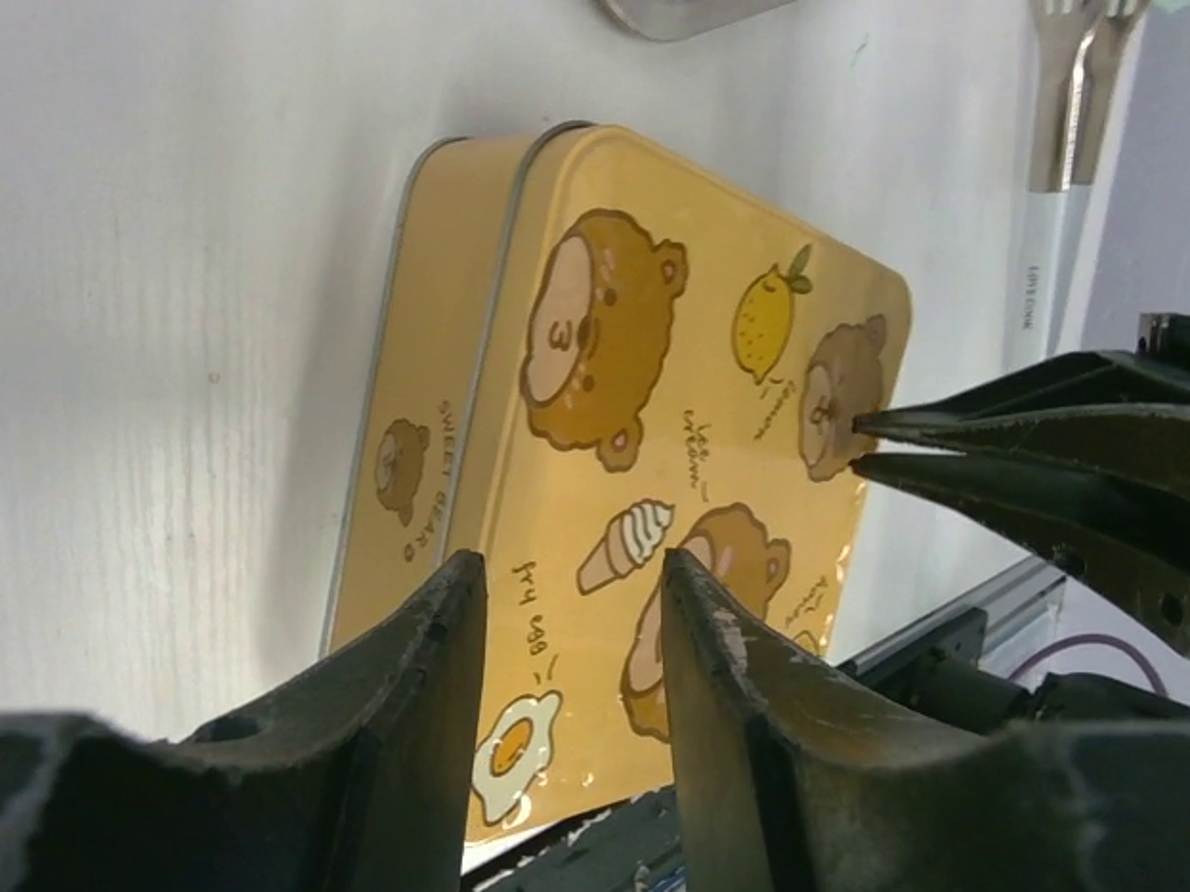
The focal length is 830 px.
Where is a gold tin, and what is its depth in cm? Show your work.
Pixel: (644, 342)
Edges: (544, 823), (677, 158)
Size in the image = sqrt((677 - 544)**2 + (823 - 158)**2) = 678 px
True size ~ 17.8 cm
Distance = focal length * true size / size in the image = 830 * 17.8 / 678 = 21.8 cm
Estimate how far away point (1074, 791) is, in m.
0.032
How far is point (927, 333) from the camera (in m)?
0.445
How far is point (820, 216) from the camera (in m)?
0.353
